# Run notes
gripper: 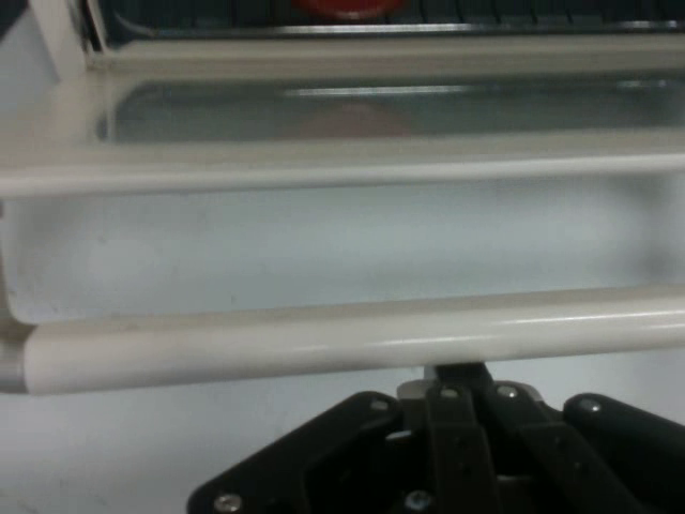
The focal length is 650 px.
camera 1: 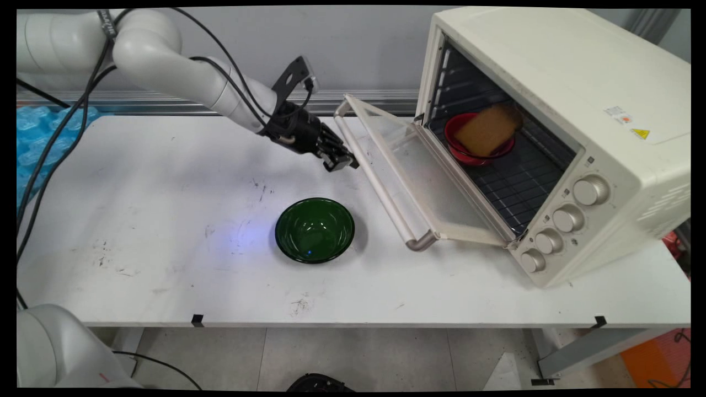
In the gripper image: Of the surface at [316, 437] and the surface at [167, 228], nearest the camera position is the surface at [316, 437].
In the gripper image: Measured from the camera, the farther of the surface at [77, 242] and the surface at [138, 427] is the surface at [77, 242].
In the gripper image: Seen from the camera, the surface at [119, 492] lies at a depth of 28 cm.
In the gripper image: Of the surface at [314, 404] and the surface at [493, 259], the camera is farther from the surface at [493, 259].
